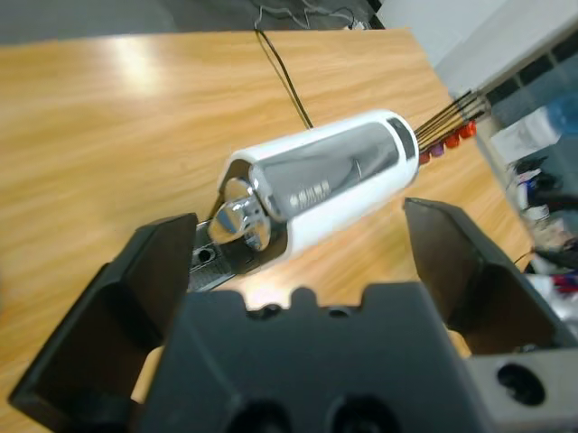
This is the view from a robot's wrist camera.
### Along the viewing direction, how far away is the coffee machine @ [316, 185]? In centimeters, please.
about 21.9 centimeters

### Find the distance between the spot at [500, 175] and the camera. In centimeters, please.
about 206.0 centimeters

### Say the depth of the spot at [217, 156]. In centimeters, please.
about 42.5 centimeters

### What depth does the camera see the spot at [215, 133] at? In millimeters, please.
about 434 millimeters

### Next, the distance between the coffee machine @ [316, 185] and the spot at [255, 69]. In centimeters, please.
about 41.2 centimeters

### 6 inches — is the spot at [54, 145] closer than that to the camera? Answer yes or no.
no

